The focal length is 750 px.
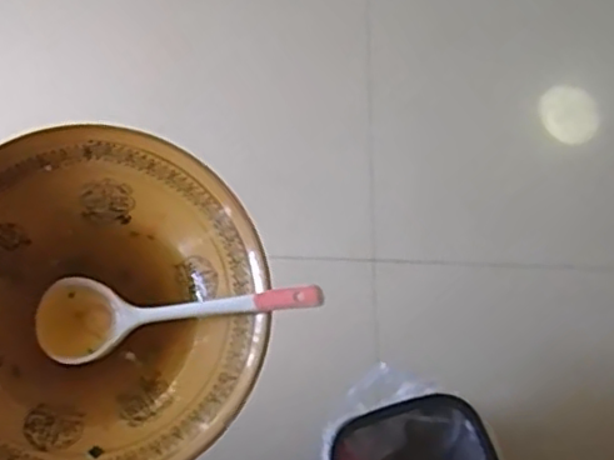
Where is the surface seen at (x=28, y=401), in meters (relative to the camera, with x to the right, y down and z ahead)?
(-0.159, 0.098, 0.430)

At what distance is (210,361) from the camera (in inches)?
17.13

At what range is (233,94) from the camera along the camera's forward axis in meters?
1.391

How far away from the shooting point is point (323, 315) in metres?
1.246

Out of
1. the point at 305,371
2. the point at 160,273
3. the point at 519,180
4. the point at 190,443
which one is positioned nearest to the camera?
the point at 190,443

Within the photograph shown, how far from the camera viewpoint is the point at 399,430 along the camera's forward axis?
104.4 cm

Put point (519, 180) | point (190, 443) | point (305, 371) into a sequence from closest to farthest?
point (190, 443) → point (305, 371) → point (519, 180)

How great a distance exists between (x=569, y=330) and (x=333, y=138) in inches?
21.01

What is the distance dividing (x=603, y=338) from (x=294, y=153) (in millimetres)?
628

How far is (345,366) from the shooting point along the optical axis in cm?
123.9

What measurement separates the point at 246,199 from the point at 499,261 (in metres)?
0.448

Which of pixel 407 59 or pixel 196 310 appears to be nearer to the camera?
pixel 196 310

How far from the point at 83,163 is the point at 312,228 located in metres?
0.890

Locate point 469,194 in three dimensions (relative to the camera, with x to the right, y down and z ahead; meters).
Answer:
(0.288, -0.064, 1.347)

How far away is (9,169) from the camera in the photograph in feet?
1.399

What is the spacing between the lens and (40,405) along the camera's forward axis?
430mm

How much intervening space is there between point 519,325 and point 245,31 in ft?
2.395

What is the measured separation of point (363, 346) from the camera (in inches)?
48.74

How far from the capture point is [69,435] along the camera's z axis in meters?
0.422

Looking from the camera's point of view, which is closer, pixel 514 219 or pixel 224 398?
pixel 224 398

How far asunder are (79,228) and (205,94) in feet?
3.149

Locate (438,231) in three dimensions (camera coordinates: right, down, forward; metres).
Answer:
(0.225, 0.002, 1.304)

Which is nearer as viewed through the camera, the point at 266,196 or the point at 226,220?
the point at 226,220
